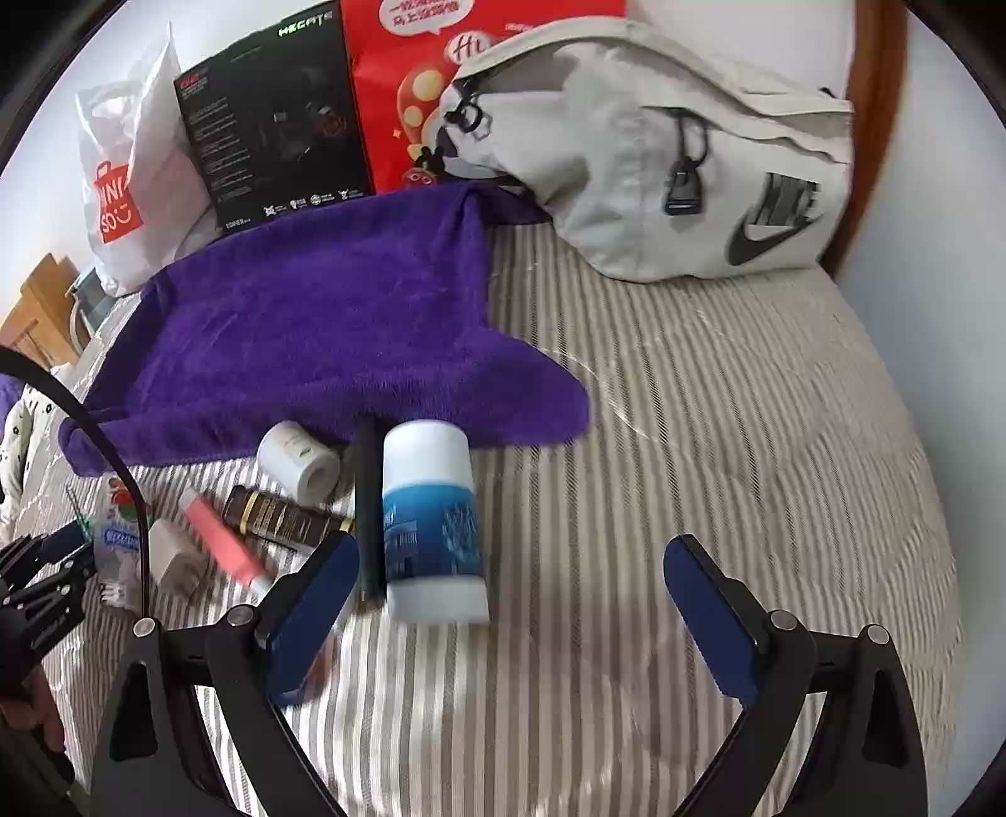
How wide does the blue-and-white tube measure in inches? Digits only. 1.3
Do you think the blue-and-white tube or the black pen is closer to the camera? blue-and-white tube
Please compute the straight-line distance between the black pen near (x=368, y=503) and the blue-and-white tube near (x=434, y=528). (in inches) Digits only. 1.5
